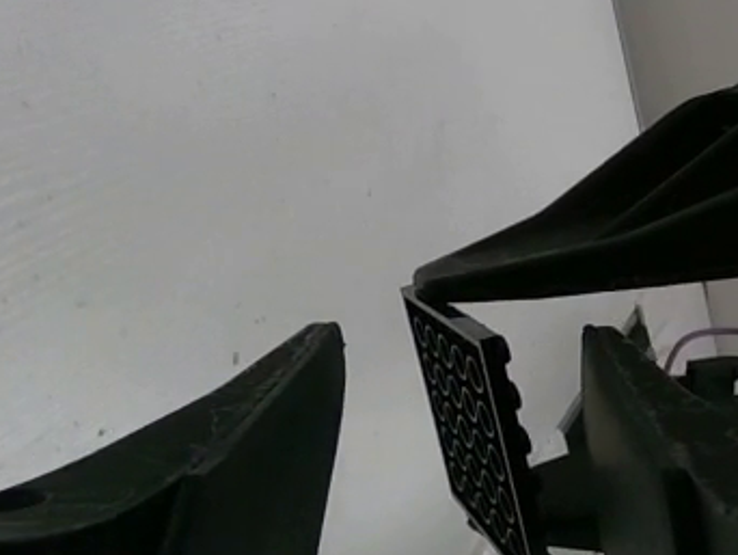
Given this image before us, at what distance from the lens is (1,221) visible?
1.011ft

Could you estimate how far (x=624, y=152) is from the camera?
167 millimetres

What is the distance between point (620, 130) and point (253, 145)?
0.480 m

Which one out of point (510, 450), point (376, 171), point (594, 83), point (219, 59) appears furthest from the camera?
point (594, 83)

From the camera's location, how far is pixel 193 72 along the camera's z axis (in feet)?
1.232

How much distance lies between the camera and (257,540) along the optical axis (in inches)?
3.98

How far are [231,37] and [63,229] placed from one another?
0.125 meters

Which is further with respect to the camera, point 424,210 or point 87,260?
point 424,210

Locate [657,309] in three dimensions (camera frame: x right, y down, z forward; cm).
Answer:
(28.6, 3.2, 81.1)

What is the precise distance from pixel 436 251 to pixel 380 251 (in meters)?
0.057

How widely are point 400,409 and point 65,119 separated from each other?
9.43 inches

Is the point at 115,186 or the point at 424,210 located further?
the point at 424,210

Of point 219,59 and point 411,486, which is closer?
point 219,59

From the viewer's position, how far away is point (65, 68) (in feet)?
1.080

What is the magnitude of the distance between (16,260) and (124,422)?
0.243 ft

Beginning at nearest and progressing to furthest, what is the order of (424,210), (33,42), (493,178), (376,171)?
(33,42) → (376,171) → (424,210) → (493,178)

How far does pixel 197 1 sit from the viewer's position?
1.245ft

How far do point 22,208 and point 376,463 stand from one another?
0.757 feet

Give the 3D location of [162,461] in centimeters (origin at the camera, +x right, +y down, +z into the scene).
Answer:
(-2.1, 1.9, 9.1)

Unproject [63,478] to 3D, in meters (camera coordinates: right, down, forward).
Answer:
(-0.030, 0.020, 0.089)

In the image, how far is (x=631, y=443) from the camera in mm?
92

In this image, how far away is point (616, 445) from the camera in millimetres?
103

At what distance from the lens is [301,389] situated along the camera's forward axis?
0.121 meters
